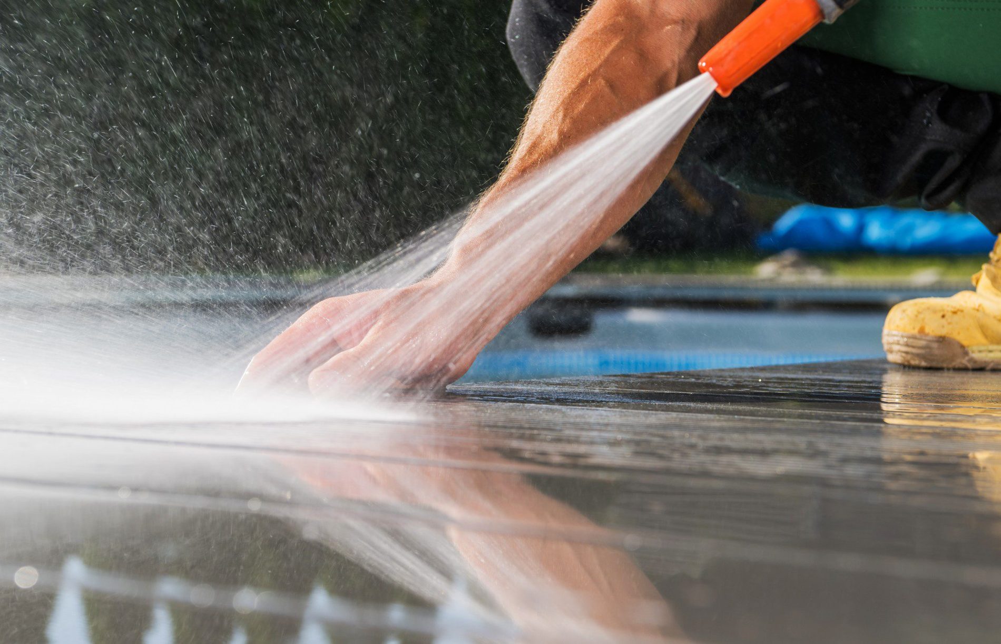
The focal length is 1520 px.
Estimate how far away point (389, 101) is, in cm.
543.0
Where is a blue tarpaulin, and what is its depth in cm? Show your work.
Pixel: (877, 231)
Edge pixels: (761, 234), (993, 236)
Size in pixels = √((993 − 761)² + (236 − 234)²) = 232 px
Actual size ≈ 65.0 cm
Distance = focal length × actual size / size in pixels = 1520 × 65.0 / 232 = 425.9 cm
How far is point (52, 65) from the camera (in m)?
5.624
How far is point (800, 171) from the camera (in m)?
2.186
